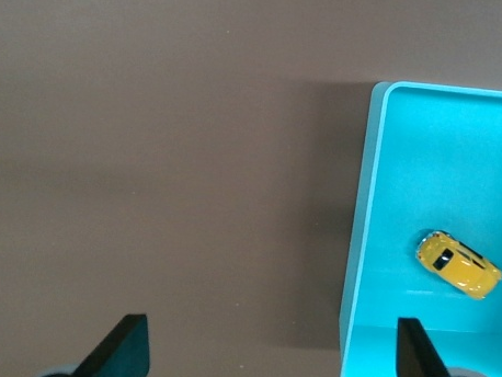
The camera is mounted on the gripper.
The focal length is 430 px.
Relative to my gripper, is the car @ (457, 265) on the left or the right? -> right
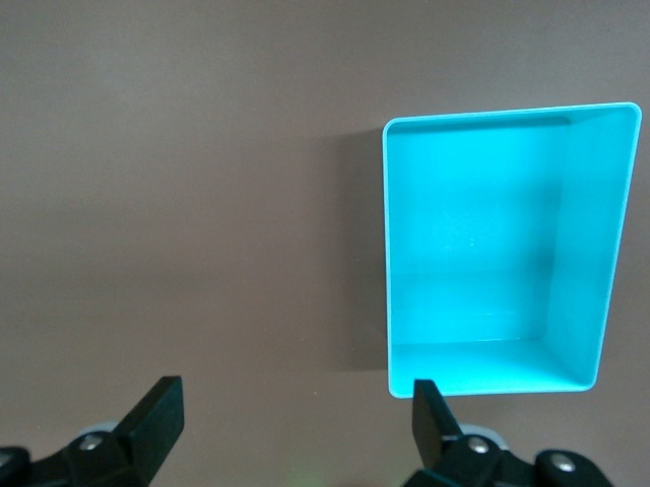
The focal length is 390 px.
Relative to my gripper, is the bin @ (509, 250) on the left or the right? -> right
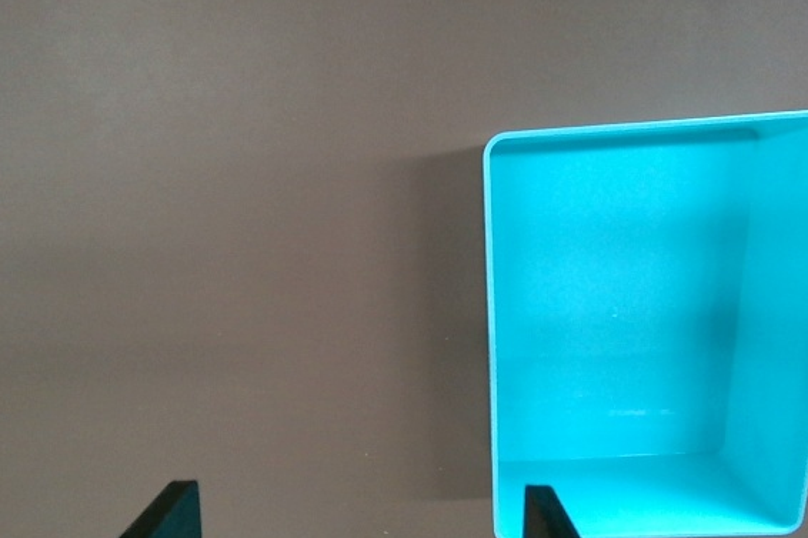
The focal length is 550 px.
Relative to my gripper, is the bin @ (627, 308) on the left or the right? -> right
